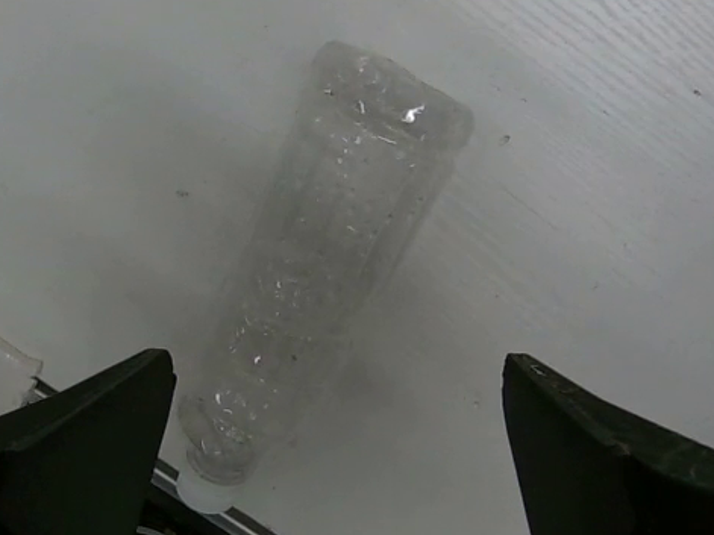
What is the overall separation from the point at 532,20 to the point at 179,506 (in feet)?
0.971

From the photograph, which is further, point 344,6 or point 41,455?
point 344,6

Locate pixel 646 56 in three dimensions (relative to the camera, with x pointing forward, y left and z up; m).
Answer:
(0.233, -0.112, 0.081)

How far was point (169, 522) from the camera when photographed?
318 mm

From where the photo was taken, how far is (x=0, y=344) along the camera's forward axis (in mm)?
307

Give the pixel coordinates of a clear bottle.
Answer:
(322, 262)

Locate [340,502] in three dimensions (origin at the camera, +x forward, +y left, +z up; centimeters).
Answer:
(31.1, 0.9, -12.5)

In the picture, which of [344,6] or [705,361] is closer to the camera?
[344,6]

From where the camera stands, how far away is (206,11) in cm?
24.9

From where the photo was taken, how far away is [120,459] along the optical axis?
118mm

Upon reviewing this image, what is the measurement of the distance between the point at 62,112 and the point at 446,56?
0.170 m

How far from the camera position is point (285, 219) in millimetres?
270

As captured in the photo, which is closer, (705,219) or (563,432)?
(563,432)

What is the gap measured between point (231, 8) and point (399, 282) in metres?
0.135

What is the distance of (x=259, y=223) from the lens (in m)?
0.272

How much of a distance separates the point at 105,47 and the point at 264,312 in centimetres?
13.5

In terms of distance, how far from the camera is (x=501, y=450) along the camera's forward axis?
29.0cm

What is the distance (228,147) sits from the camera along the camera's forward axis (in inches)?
10.38
